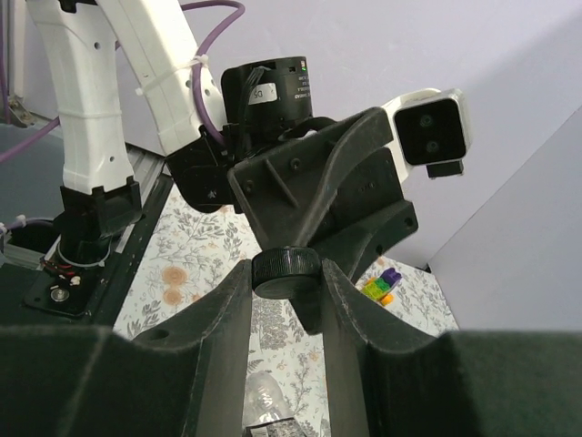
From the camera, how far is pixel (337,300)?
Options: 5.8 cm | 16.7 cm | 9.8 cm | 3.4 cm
9.8 cm
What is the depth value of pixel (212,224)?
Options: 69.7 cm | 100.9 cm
69.7 cm
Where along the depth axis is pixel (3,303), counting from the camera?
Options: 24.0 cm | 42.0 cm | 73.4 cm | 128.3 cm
42.0 cm
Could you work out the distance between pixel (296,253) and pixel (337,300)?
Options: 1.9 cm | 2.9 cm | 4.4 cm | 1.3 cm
4.4 cm
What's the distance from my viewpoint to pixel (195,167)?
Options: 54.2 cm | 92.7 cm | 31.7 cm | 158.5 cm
31.7 cm
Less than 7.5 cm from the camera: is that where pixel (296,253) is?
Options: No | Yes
No
